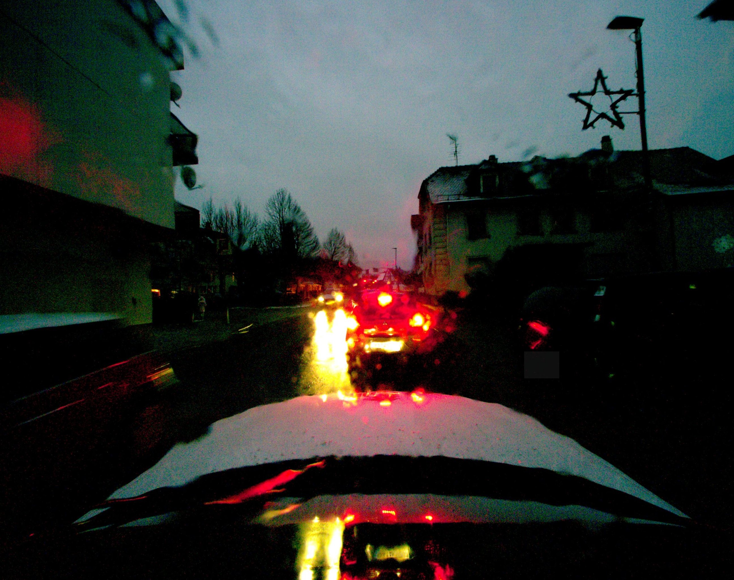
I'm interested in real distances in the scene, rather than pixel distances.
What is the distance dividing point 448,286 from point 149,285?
1451 cm

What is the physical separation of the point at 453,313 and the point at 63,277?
47.7 feet

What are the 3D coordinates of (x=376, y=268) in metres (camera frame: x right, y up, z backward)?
(1.05, 4.59, -64.08)

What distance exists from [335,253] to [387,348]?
44818 millimetres

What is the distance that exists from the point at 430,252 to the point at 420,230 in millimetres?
4785

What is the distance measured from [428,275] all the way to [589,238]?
10672mm

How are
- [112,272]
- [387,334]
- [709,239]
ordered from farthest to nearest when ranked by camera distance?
1. [709,239]
2. [112,272]
3. [387,334]

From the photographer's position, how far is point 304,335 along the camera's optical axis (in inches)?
358

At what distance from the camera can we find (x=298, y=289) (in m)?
39.3

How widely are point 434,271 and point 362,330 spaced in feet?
45.9

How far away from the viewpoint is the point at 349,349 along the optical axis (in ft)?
17.1

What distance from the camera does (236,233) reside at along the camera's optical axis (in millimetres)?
13152

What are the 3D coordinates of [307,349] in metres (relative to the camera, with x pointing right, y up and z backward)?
(-1.70, -1.58, -7.16)

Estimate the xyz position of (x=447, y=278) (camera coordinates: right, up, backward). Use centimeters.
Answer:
(468, 60, -1704)

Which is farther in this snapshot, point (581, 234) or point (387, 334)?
point (581, 234)

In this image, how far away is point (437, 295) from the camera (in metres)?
17.3

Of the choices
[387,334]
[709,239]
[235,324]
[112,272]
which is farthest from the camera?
[709,239]

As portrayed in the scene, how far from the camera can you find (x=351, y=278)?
73056 millimetres

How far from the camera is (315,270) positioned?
30.8 meters

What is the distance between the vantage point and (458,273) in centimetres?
1700

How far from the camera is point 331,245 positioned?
46.7 metres

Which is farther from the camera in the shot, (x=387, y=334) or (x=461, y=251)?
(x=461, y=251)

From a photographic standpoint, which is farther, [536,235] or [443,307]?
[536,235]
